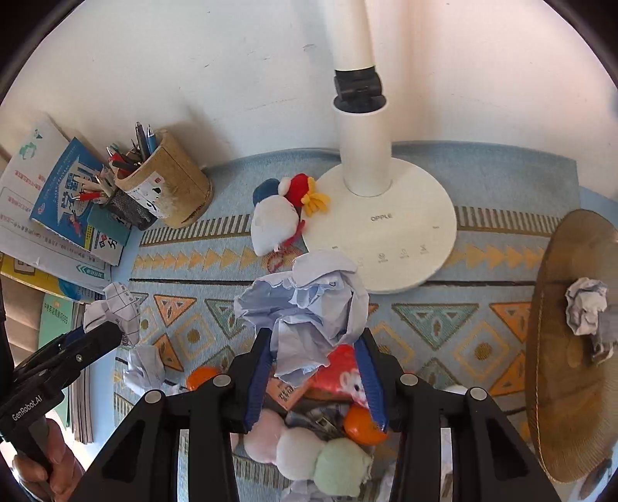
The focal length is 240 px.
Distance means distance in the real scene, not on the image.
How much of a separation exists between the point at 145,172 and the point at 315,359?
10.17 inches

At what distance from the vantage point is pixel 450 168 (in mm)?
232

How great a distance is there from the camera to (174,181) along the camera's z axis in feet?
0.77

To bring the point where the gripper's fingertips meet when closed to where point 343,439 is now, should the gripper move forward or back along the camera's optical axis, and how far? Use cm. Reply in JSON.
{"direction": "forward", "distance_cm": 2.0}

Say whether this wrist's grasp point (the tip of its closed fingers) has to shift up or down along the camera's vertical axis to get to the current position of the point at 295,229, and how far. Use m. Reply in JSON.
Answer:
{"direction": "up", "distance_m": 0.077}

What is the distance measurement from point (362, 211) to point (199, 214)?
0.716 ft

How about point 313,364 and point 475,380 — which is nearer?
point 313,364

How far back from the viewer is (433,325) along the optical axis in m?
0.19

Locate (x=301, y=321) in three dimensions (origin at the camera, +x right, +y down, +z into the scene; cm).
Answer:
(-0.5, 2.2, 10.5)

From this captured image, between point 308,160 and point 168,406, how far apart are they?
29.2cm

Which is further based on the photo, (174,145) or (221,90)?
(174,145)

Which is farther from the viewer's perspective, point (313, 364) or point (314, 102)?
point (314, 102)

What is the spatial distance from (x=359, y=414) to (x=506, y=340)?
0.509 feet

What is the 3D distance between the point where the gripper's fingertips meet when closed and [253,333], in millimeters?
113

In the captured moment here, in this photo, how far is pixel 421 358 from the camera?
0.598 feet

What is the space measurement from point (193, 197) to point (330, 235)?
0.626ft

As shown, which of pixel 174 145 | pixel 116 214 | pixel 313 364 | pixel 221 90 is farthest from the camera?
pixel 116 214

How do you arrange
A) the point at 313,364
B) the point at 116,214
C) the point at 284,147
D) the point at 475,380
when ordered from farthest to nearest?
the point at 116,214 → the point at 284,147 → the point at 475,380 → the point at 313,364

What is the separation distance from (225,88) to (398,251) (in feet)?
0.81

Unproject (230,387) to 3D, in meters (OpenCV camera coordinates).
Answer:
(-0.028, 0.040, 0.074)

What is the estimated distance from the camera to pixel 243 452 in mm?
186

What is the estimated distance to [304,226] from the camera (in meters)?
0.23

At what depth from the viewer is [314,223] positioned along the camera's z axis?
231 mm

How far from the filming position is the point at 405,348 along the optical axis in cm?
18.9

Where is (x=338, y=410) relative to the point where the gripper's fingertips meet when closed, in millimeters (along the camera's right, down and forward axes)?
(21, 78, 47)

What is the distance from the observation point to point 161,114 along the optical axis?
0.677 feet

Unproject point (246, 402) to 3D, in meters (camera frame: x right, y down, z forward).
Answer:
(-0.022, 0.044, 0.070)
